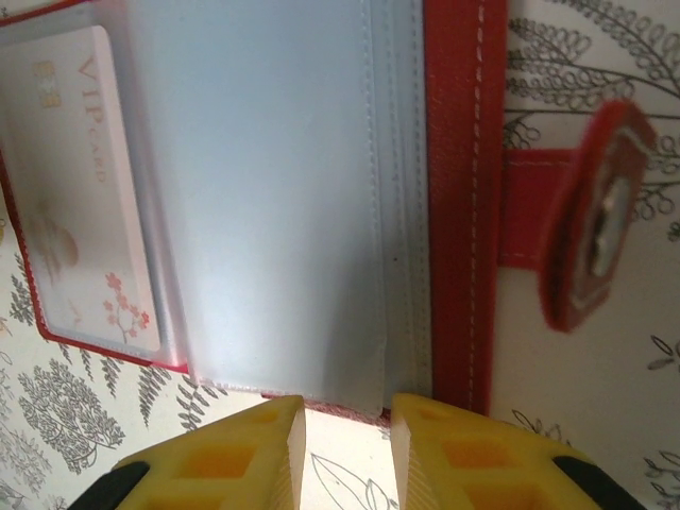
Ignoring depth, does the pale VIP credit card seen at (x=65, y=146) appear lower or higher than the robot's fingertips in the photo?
Higher
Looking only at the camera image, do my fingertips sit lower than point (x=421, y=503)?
No
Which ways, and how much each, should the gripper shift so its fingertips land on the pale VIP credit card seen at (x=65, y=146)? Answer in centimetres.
Left by 7.8 centimeters; up by 5.1 centimeters; forward by 4.6 centimeters
